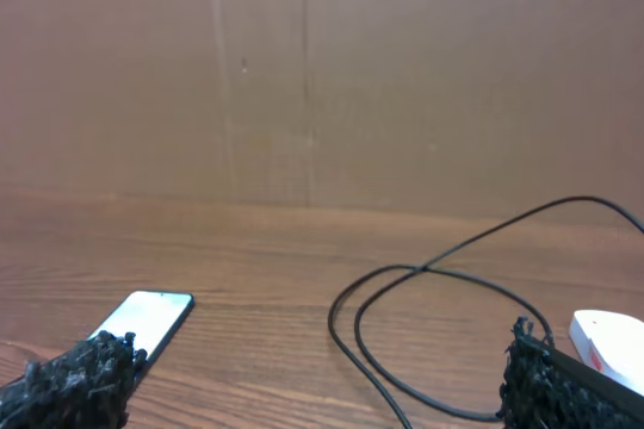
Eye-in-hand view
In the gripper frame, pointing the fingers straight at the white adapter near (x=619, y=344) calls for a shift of 216 millimeters to the right and 133 millimeters down.
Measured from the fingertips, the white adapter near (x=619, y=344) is 292 millimeters away.
